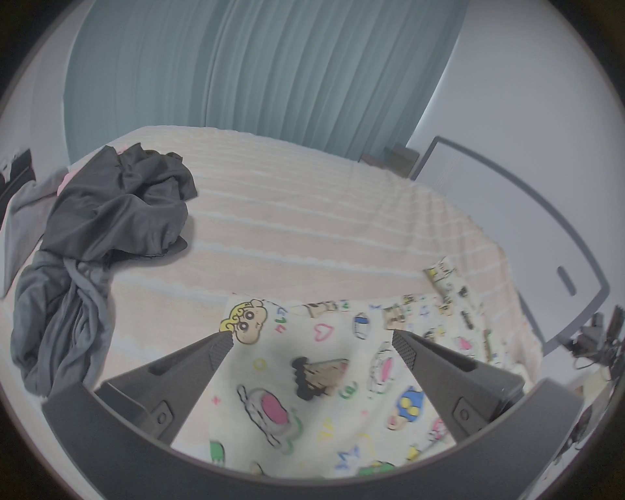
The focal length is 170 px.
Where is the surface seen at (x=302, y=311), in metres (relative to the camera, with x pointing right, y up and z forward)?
(-0.010, -0.070, 0.186)

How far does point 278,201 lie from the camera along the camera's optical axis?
0.366 m

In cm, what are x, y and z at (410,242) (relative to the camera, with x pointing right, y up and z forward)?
(26.7, 2.0, 41.7)

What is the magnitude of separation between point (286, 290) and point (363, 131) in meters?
1.534

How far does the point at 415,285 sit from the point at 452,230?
42.9 centimetres

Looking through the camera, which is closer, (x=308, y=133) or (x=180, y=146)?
(x=180, y=146)

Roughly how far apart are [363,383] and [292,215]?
303mm

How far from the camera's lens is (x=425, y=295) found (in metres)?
0.265

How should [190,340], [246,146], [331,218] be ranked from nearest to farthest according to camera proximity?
1. [190,340]
2. [331,218]
3. [246,146]

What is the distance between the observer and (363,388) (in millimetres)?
143

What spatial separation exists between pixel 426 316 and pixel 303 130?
1.406 meters

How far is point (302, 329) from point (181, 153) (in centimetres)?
63.3

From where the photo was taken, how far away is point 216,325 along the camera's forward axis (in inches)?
6.04

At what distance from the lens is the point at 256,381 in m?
0.122

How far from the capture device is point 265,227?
0.952ft

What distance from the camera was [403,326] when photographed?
0.700ft

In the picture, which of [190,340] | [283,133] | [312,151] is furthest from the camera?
[283,133]

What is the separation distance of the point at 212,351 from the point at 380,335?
0.195m

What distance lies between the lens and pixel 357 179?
697 millimetres

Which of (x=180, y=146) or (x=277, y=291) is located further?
(x=180, y=146)

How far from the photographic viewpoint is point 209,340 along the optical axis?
0.236 ft

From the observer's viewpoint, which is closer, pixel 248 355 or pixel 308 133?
pixel 248 355

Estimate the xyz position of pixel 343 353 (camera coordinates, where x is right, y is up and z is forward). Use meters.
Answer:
(0.035, -0.113, 0.166)
